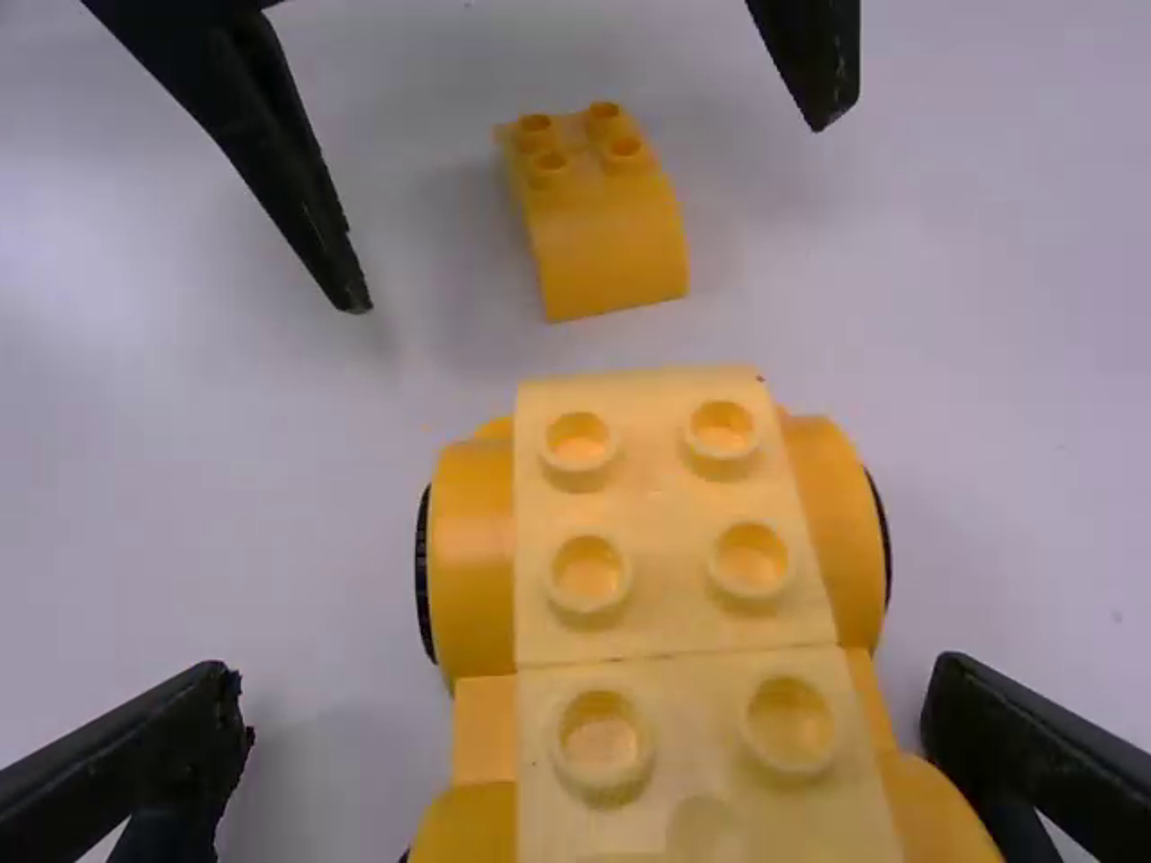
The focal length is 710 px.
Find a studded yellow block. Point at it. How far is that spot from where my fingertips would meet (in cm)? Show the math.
Where the fingertips would meet: at (582, 698), depth ≈ 9.5 cm
Studded yellow block: at (588, 184), depth ≈ 15.0 cm
Ahead = object depth − fingertip depth = 15.0 − 9.5 = 5.5 cm
Right of the fingertips ≈ 0.2 cm
Down from the fingertips ≈ -8.9 cm
Distance = √(ahead² + right² + down²) = √(5.5² + 0.2² + (-8.9)²) = 10.5 cm
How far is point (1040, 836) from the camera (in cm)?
7.9
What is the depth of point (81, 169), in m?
0.207
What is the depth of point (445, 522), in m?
0.087
